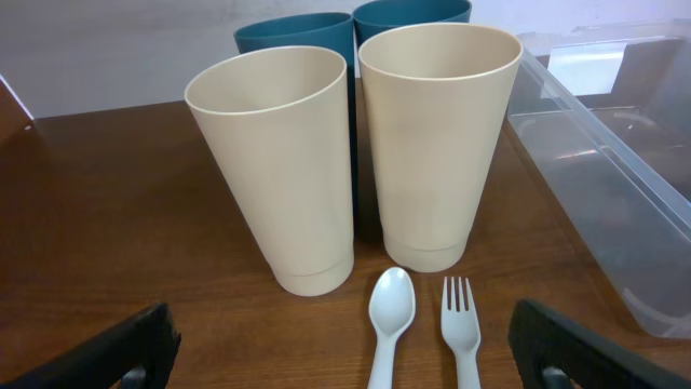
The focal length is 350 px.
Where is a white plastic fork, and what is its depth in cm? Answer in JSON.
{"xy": [459, 317], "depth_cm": 24.6}
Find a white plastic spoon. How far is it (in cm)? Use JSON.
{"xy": [392, 302], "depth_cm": 25.7}
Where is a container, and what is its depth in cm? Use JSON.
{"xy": [615, 81], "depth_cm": 40.3}
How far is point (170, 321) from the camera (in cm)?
9.5
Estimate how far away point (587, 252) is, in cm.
28.1
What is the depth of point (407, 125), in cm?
19.4
